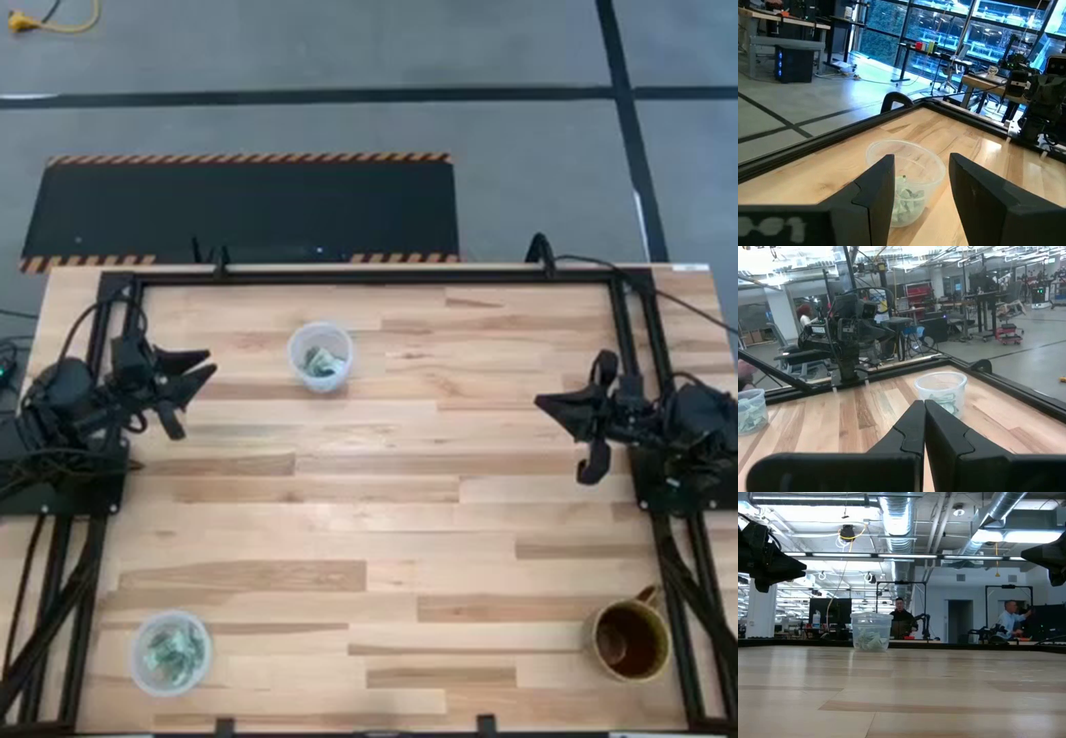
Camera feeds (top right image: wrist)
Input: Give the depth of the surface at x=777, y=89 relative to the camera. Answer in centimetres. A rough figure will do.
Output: About 301 cm.
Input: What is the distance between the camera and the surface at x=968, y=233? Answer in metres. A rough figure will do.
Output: It's roughly 0.08 m from the lens.
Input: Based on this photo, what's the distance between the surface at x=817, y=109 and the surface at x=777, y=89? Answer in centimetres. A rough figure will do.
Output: Around 74 cm, point to point.
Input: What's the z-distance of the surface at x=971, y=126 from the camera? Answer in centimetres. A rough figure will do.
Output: About 76 cm from the camera.
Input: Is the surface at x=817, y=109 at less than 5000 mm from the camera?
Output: Yes
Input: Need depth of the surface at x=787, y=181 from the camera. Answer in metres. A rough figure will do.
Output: Estimated at 0.32 m.
